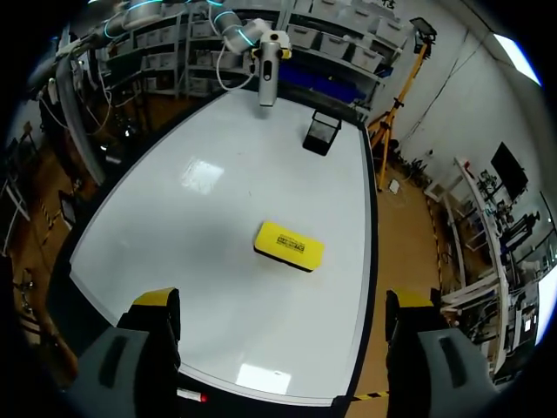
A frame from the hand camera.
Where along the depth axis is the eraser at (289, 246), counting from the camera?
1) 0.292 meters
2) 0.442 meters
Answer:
1) 0.292 meters
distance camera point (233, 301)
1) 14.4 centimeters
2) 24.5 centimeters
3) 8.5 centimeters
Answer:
2) 24.5 centimeters
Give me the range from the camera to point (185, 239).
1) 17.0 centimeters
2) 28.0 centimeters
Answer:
2) 28.0 centimeters
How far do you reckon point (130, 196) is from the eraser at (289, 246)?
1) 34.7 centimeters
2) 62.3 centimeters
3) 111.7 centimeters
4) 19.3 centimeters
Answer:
1) 34.7 centimeters
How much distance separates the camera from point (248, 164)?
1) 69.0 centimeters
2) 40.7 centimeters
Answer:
2) 40.7 centimeters
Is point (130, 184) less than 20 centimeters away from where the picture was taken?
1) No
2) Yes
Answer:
1) No
